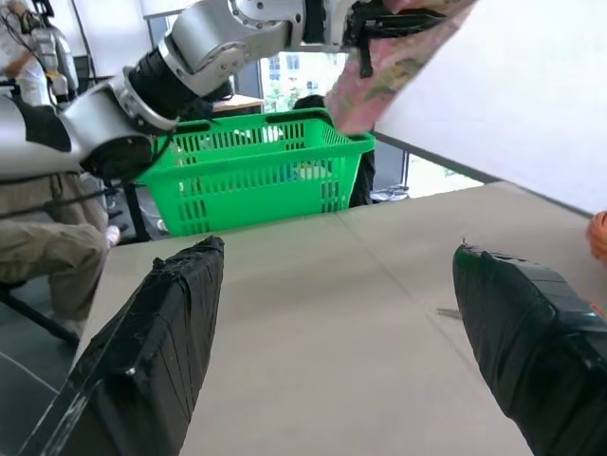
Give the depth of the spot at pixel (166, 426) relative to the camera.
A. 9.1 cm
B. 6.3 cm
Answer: B
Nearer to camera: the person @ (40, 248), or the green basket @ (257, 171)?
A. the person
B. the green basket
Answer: B
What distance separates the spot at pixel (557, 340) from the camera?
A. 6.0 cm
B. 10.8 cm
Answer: A
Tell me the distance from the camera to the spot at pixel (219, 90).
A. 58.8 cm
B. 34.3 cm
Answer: B
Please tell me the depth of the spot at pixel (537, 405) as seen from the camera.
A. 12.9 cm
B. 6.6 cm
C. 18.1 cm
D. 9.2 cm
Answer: B
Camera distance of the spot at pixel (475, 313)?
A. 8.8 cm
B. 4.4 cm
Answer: A
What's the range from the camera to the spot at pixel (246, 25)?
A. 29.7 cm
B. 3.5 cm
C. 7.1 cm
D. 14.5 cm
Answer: A
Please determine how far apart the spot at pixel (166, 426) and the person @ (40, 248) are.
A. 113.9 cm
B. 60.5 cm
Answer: A
